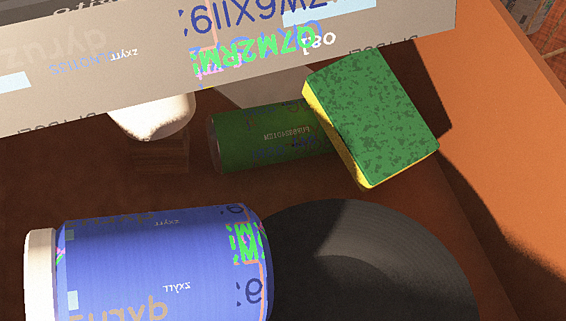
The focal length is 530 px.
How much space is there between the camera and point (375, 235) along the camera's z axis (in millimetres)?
398

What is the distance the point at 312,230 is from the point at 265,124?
0.101m

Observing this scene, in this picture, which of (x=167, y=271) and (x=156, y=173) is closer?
(x=167, y=271)

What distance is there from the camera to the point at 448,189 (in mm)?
489

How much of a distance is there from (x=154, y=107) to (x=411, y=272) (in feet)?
0.726

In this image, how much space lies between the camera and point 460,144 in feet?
1.504

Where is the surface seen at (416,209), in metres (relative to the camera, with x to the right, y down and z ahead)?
(0.118, 0.044, 0.475)

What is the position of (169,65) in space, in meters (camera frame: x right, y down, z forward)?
(-0.060, -0.050, 0.284)

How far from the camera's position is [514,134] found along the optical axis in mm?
383

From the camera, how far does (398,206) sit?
47.6cm

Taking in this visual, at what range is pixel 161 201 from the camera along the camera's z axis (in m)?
0.466

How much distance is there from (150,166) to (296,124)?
5.29 inches

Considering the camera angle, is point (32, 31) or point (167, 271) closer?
point (32, 31)

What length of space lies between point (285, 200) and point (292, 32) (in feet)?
0.696

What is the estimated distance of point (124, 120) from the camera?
0.406 metres

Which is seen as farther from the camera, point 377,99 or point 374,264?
point 377,99

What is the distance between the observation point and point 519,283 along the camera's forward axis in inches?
16.30
